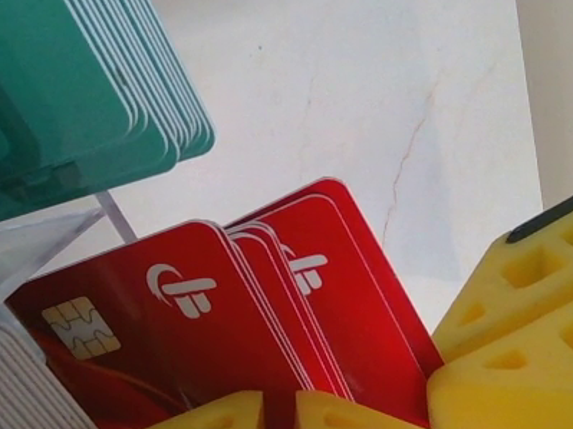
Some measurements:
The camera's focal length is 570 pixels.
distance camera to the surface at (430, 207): 375 millimeters
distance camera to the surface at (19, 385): 72 millimeters
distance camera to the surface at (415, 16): 360 millimeters
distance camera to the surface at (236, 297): 80 millimeters
